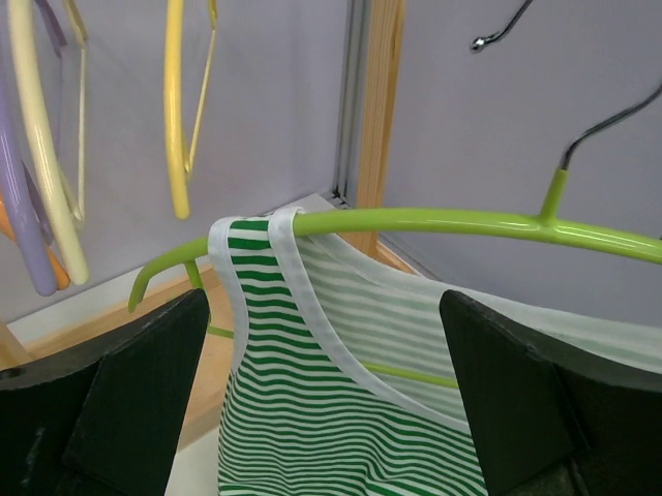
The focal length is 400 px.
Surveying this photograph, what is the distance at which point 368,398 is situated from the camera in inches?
9.65

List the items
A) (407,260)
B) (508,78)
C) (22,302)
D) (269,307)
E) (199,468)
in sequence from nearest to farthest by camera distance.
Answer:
(269,307), (199,468), (508,78), (22,302), (407,260)

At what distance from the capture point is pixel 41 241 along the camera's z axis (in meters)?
0.205

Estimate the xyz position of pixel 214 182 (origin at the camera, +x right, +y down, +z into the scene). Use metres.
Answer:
(-0.217, -0.128, 0.740)

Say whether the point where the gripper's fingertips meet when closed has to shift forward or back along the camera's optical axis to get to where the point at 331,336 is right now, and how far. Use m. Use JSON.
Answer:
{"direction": "forward", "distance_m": 0.059}

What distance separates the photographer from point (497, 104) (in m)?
0.600

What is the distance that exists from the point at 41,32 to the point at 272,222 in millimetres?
483

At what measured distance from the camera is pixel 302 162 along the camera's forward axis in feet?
2.831

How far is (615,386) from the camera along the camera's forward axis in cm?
6.2

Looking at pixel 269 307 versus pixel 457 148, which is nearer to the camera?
pixel 269 307

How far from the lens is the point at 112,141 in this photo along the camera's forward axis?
0.579m

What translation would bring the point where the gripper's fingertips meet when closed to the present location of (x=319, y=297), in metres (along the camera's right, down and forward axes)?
(-0.005, 0.003, 0.052)

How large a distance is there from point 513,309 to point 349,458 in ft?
0.570

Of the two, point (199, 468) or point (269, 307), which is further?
point (199, 468)

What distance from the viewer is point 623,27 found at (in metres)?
0.452

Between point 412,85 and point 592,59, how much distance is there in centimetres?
28.8

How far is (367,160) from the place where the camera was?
626mm

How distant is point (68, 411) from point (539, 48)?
63.0cm

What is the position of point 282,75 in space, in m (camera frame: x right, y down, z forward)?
(-0.087, -0.311, 0.708)

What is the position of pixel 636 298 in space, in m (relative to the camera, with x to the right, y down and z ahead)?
(0.427, 0.065, 0.560)

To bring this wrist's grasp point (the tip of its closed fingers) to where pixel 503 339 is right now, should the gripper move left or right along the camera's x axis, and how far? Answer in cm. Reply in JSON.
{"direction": "right", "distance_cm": 4.5}

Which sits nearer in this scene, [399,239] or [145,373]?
[145,373]

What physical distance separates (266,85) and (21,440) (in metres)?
0.715

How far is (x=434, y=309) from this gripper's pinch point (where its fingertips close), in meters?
0.072

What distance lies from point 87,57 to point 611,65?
2.104 feet

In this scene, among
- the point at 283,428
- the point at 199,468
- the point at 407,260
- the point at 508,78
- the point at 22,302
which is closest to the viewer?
the point at 283,428

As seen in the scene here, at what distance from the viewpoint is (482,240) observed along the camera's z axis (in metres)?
0.725
